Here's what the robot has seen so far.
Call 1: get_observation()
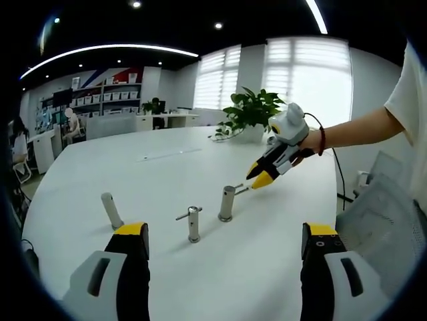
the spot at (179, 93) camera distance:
4580 millimeters
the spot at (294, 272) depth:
138 millimeters
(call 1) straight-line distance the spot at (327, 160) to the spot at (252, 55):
2777 millimeters
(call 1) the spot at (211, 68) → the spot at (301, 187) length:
4064 millimeters
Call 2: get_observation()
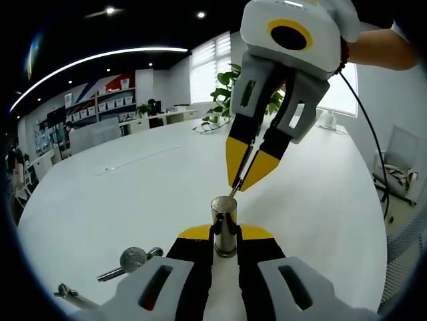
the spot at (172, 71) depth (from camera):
4179 millimeters
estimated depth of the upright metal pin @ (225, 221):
100 millimeters
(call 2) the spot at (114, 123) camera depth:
737 millimeters
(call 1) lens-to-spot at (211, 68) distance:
3336 millimeters
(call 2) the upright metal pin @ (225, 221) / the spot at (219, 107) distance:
630 millimeters
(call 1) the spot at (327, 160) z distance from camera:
748 millimeters
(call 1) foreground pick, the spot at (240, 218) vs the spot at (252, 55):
the spot at (240, 218)
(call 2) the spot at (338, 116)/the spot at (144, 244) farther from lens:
the spot at (338, 116)
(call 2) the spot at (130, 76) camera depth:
3451 millimeters
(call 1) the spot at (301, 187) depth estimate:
391 millimeters
